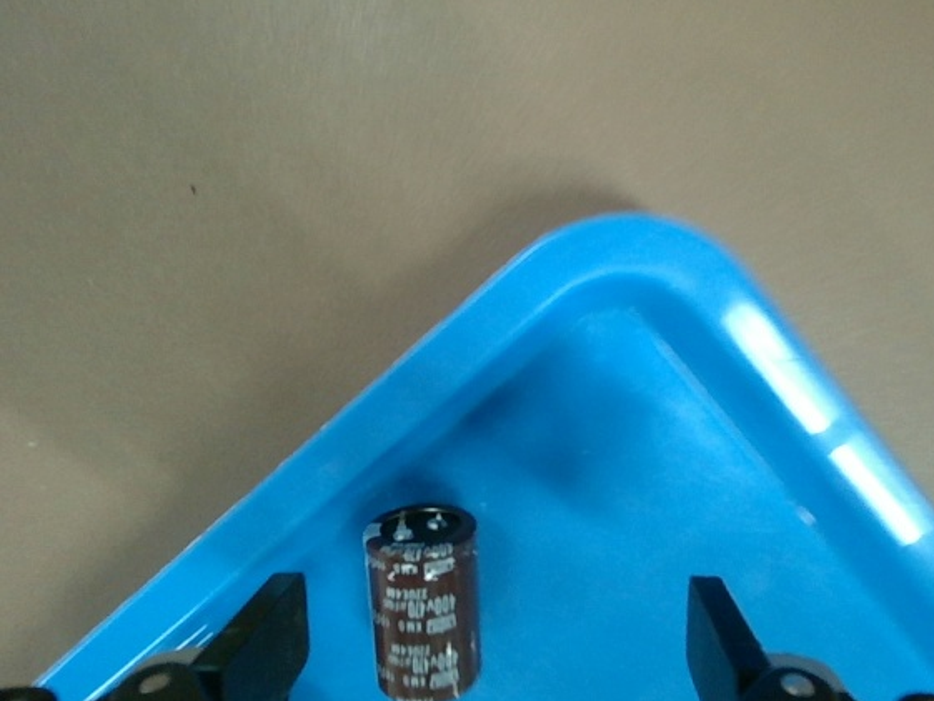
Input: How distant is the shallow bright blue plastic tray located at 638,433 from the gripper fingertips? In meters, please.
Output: The fingertips are 0.061 m from the shallow bright blue plastic tray located at 638,433.
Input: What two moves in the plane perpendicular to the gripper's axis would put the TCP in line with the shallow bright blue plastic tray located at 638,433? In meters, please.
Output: The in-plane displacement from the gripper axis to the shallow bright blue plastic tray located at 638,433 amounts to 0.038 m to the right and 0.042 m up.
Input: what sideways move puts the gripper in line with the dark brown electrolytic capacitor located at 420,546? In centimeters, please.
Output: 1.8 cm to the left, approximately.
